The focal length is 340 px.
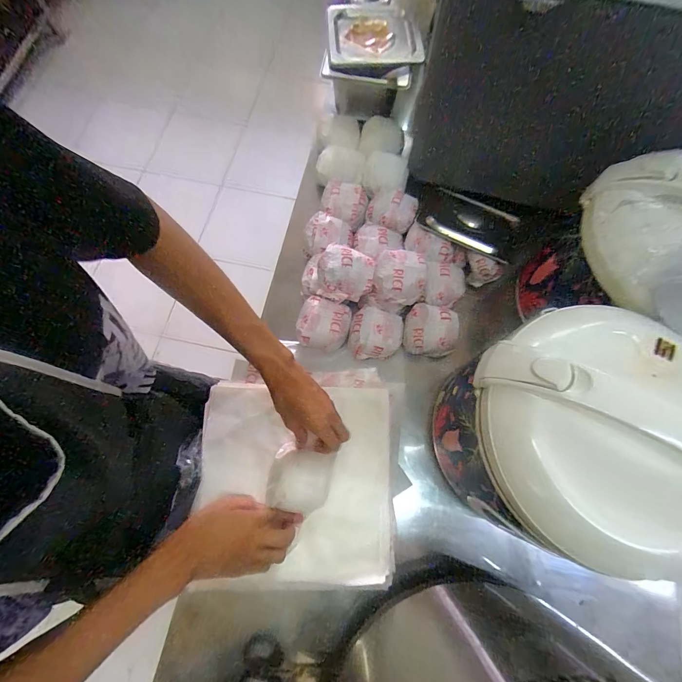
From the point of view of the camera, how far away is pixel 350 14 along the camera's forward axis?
654mm

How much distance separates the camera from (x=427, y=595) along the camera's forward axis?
41.6 cm

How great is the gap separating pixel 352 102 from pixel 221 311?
517 mm

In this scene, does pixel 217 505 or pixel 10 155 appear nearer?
pixel 10 155

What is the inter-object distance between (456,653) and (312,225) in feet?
1.920

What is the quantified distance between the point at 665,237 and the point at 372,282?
322mm

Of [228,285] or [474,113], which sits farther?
[474,113]

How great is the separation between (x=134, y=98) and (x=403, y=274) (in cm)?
130.1

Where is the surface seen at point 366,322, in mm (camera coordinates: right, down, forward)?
(39, -28, 526)

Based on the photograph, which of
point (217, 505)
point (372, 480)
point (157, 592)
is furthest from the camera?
point (372, 480)

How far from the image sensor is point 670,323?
34.6 cm

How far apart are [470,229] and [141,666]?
4.974ft

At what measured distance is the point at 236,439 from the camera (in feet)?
1.672

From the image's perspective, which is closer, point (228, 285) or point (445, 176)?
point (228, 285)

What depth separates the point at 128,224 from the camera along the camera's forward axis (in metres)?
0.356

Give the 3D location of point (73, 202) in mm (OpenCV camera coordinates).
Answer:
(-258, -134, 331)

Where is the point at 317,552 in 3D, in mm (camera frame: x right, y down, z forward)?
(-32, 289, 470)

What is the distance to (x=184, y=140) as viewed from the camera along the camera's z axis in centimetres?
127.6

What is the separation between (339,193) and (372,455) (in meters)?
0.437

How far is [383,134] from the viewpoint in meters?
0.665

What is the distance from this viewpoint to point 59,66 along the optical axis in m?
1.242

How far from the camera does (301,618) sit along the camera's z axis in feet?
1.508

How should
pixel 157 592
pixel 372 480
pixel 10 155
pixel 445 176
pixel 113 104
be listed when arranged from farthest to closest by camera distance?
pixel 113 104
pixel 445 176
pixel 372 480
pixel 157 592
pixel 10 155
